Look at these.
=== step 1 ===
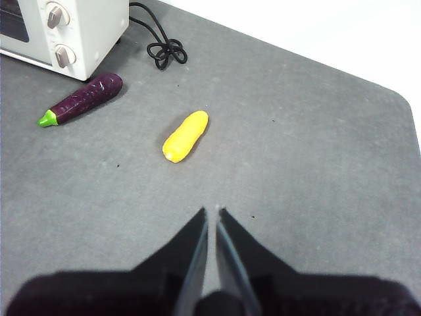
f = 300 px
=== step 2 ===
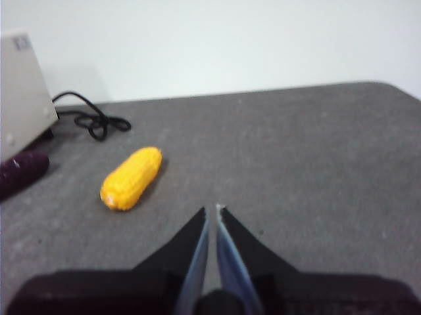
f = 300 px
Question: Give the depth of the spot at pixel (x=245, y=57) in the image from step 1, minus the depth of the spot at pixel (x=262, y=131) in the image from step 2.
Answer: 21.5 centimeters.

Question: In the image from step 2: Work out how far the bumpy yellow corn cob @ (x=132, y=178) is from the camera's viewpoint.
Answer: Around 37.0 centimeters.

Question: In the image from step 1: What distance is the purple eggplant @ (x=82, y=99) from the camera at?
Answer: Around 52.0 centimeters.

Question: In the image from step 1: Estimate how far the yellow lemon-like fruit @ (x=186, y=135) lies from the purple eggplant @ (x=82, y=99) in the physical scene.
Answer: Around 19.1 centimeters.

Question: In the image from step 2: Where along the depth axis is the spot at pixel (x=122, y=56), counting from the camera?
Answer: Around 73.3 centimeters.

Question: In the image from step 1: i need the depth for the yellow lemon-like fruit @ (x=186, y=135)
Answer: Around 52.1 centimeters.

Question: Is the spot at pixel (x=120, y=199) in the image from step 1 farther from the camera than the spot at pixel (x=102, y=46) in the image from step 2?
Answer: No.

